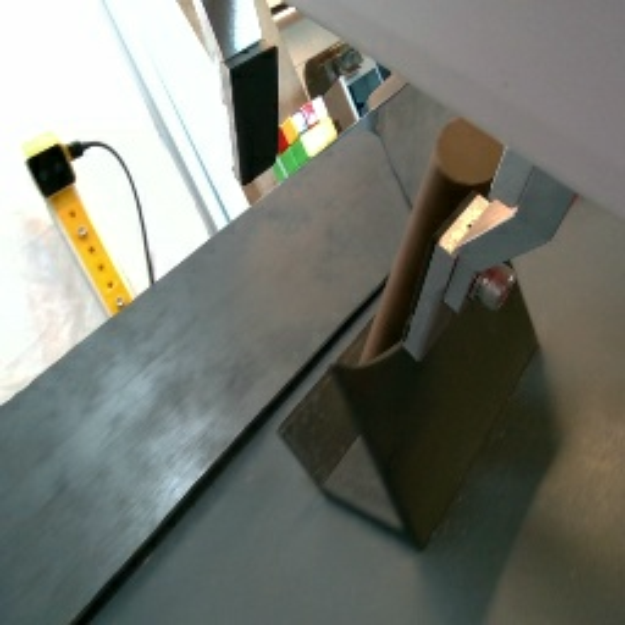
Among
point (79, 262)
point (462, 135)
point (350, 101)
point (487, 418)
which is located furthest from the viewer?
point (350, 101)

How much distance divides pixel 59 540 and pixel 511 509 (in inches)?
13.53

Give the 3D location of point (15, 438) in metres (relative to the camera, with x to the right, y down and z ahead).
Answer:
(-0.279, 0.089, 0.364)

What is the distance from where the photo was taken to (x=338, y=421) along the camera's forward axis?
25.0 cm

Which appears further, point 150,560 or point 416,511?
point 150,560

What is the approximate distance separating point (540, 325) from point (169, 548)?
29.6 centimetres

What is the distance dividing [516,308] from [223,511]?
233mm

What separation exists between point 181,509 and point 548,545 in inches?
11.61

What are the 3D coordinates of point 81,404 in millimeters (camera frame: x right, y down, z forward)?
(-225, 67, 382)

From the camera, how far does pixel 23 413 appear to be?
37.7 cm

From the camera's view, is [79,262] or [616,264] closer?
[616,264]

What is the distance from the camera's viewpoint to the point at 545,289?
0.251m

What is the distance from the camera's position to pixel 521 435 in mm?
178

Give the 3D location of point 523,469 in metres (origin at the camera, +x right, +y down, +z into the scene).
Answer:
(0.095, 0.050, 0.164)

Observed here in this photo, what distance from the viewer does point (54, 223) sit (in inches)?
19.52

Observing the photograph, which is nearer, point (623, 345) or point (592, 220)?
point (623, 345)

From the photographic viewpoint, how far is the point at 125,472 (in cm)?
34.6

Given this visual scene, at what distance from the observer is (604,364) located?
0.179 m

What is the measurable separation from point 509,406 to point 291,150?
122.0 centimetres

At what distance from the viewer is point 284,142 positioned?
1320mm

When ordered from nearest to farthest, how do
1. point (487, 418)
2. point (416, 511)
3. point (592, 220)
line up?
1. point (416, 511)
2. point (487, 418)
3. point (592, 220)

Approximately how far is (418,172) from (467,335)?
0.369 metres

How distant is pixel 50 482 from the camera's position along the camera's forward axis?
0.343 m
